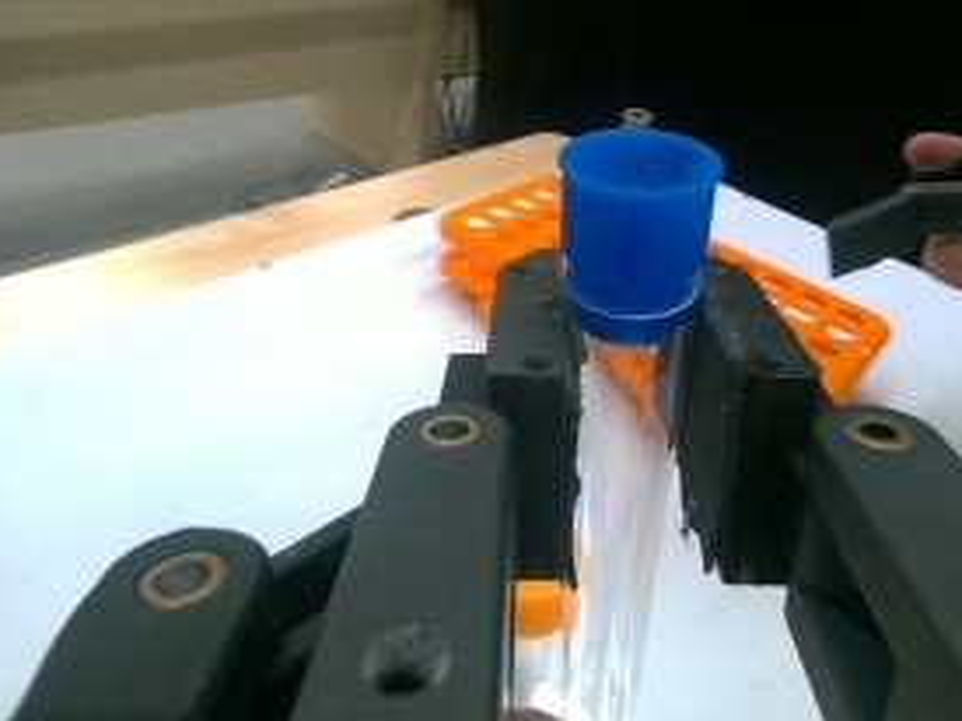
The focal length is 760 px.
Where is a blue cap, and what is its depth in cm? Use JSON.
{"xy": [648, 222], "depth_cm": 8.4}
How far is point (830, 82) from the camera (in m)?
1.183
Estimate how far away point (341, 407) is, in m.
0.375
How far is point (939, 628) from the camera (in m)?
0.051
